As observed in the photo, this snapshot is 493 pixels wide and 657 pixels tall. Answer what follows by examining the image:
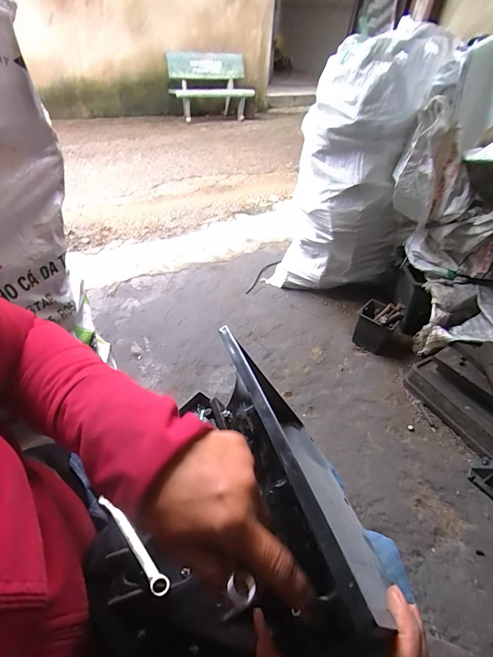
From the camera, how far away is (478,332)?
110.2 centimetres

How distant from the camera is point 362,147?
1127mm

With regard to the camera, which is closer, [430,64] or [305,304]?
[430,64]

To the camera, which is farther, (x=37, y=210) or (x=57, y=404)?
(x=37, y=210)

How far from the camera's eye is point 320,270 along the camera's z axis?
1.401 metres

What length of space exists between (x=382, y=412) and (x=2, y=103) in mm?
1087

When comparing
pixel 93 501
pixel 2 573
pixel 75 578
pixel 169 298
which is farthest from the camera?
pixel 169 298

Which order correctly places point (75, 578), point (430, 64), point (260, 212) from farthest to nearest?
point (260, 212) → point (430, 64) → point (75, 578)

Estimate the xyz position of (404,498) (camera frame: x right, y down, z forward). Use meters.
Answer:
(0.391, 0.422, 0.851)

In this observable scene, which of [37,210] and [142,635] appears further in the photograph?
[37,210]

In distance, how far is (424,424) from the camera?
3.339ft

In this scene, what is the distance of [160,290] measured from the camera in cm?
143.3

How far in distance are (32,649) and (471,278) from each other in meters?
1.305

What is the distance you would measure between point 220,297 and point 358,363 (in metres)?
0.595

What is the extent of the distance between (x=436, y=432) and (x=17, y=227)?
3.648 ft

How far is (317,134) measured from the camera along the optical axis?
117.6 cm

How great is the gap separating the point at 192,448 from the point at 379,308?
1139 millimetres

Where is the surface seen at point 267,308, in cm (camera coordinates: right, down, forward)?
(8.5, -8.0, 137.7)

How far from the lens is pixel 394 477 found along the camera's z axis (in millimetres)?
886

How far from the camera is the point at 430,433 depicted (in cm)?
99.7

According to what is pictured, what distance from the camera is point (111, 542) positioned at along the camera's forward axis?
335mm

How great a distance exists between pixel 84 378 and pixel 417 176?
1101 millimetres

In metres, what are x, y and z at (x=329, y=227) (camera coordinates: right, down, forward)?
(0.306, -0.371, 1.258)
